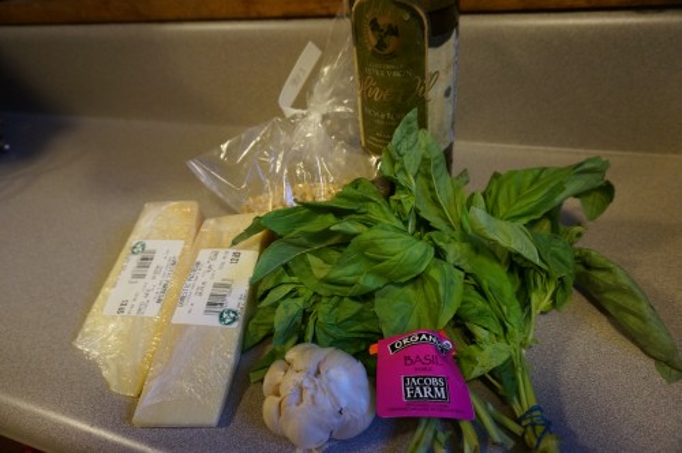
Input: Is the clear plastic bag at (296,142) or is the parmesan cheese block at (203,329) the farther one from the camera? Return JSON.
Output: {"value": "clear plastic bag"}
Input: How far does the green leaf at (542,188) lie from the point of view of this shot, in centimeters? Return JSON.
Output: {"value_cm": 39.1}
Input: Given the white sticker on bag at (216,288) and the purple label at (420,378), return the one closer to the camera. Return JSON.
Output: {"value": "purple label"}
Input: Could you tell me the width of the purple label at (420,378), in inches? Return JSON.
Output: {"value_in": 1.9}
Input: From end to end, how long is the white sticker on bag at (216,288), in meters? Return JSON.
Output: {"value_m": 0.056}
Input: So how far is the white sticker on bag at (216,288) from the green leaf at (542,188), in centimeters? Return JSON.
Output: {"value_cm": 20.2}
